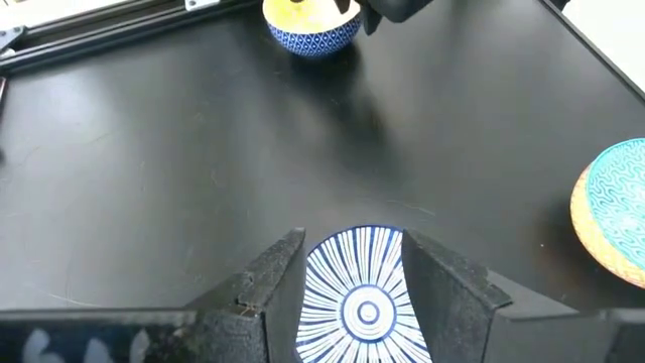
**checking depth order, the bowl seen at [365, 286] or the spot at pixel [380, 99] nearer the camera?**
bowl seen at [365, 286]

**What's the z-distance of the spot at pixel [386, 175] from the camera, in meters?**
0.327

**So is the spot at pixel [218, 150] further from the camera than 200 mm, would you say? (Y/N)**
Y

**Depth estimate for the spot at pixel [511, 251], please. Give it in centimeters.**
28.4

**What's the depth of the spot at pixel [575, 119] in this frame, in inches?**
13.2

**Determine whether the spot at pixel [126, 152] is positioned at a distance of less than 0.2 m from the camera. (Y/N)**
N

